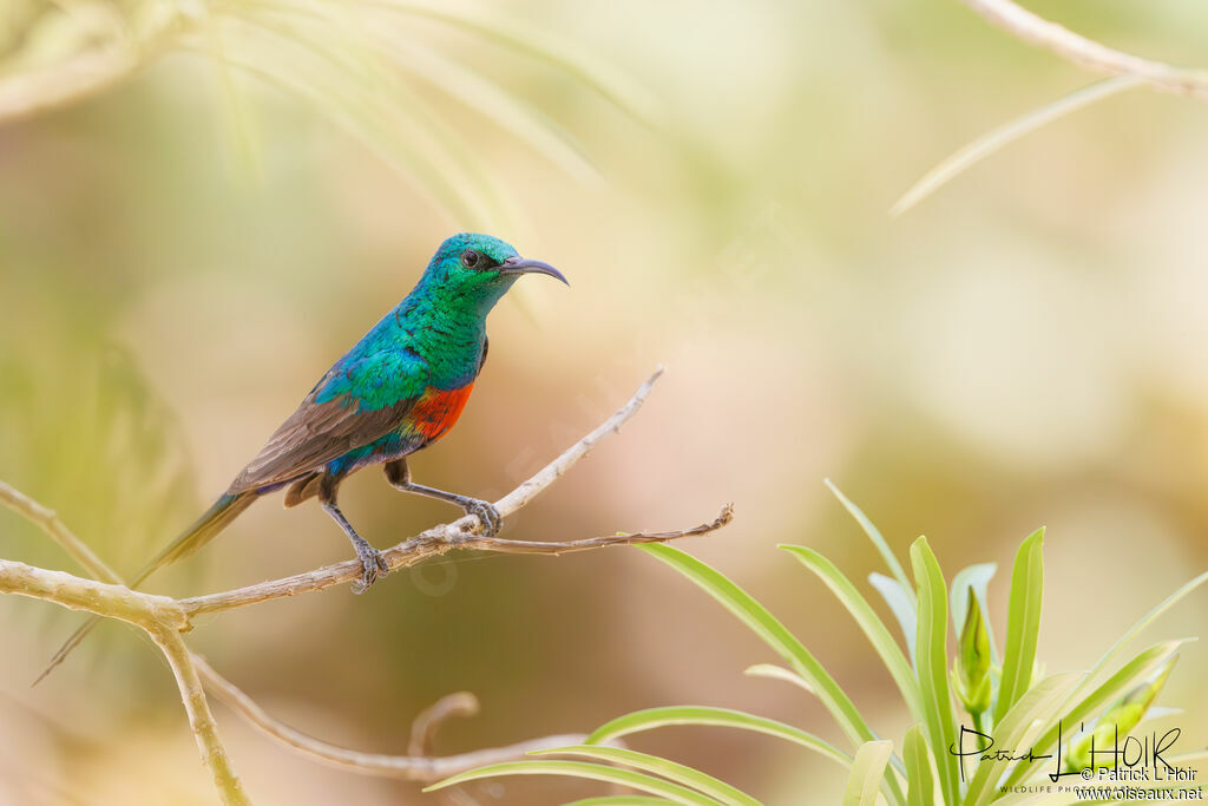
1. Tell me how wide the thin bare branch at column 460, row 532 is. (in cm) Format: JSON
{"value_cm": 0.5}
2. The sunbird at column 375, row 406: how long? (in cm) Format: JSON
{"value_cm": 14.0}
